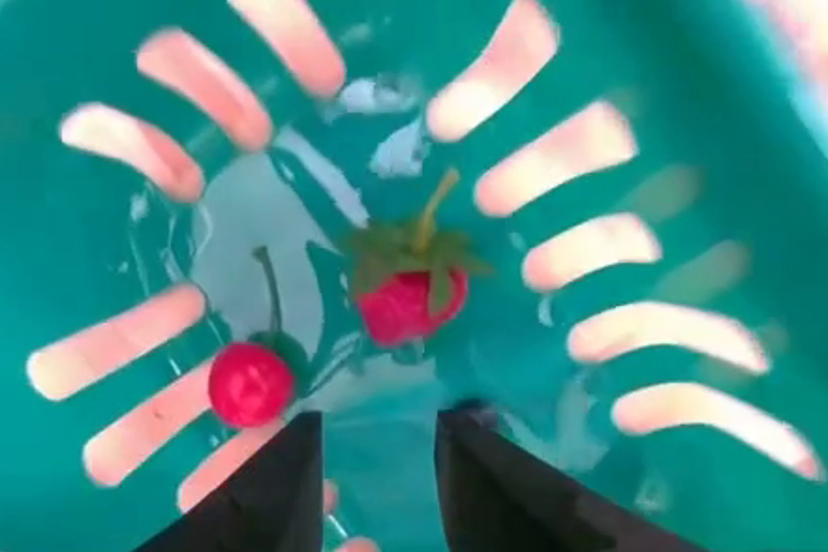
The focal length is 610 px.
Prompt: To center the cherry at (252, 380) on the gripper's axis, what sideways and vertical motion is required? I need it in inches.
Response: It's 1.3 in left and 0.9 in down in the gripper's frame.

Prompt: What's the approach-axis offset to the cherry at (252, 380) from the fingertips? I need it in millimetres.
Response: 72 mm forward.

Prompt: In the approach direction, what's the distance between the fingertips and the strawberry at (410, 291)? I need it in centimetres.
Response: 5.9 cm from the fingertips.

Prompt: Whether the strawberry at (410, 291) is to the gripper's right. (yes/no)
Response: Yes.

